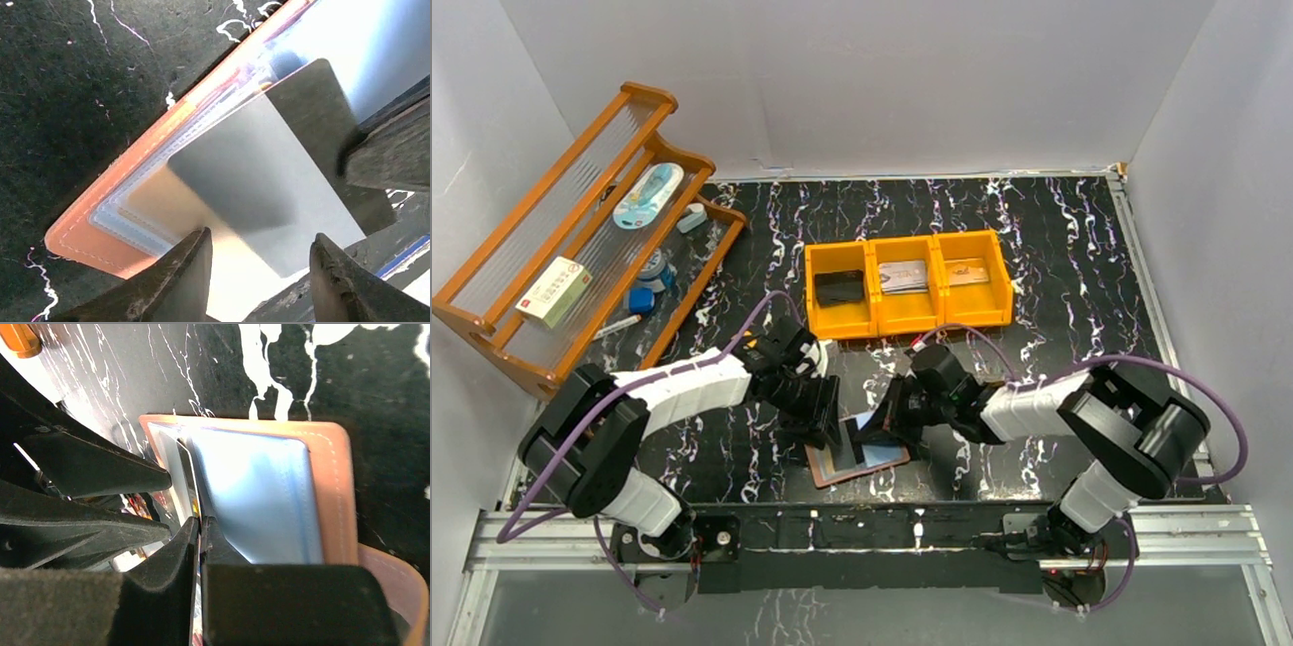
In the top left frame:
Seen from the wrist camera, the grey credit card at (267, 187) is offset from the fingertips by 4 millimeters right.
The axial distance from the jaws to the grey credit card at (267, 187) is 10 millimeters.
